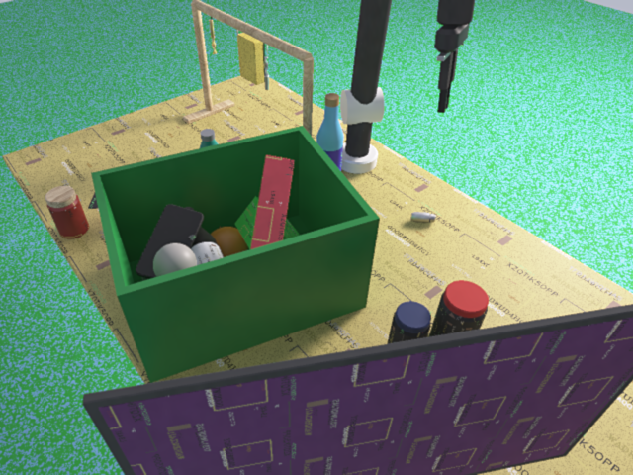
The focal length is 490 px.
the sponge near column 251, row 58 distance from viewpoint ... 1.14 m
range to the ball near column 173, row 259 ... 0.73 m
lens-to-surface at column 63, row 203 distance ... 0.97 m
